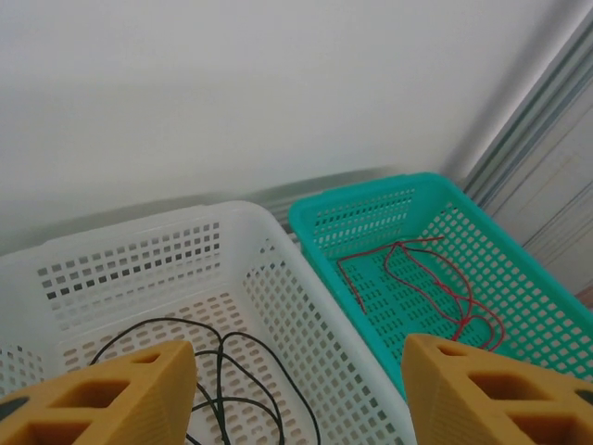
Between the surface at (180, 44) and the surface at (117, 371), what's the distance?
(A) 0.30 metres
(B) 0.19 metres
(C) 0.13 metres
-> (A) 0.30 metres
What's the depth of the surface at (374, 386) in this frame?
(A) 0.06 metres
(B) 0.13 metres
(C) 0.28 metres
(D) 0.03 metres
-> (C) 0.28 metres
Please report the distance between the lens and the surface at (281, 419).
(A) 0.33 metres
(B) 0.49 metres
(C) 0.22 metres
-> (A) 0.33 metres
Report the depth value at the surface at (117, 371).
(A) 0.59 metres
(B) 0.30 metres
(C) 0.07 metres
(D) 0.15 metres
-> (C) 0.07 metres
